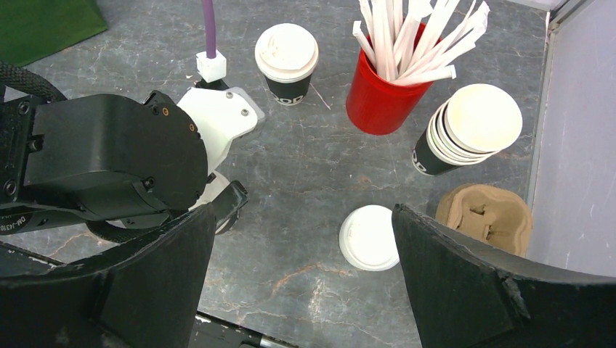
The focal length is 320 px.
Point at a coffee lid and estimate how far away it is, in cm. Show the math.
Location: (484, 114)
Endpoints: (446, 117), (521, 117)
Apparent span = 521 - 446 = 75 px
Physical span ~ 9.0 cm
Distance = focal length * physical span / apparent span = 320 * 9.0 / 75 = 38.4 cm
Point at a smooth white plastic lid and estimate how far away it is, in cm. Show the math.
Location: (368, 248)
Endpoints: (362, 207), (372, 270)
Apparent span = sqrt((372 - 362)**2 + (270 - 207)**2) = 64 px
Physical span ~ 8.8 cm
Distance = focal length * physical span / apparent span = 320 * 8.8 / 64 = 44.0 cm
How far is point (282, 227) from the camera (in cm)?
48.9
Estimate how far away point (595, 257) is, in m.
0.402
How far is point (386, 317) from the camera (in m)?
0.458
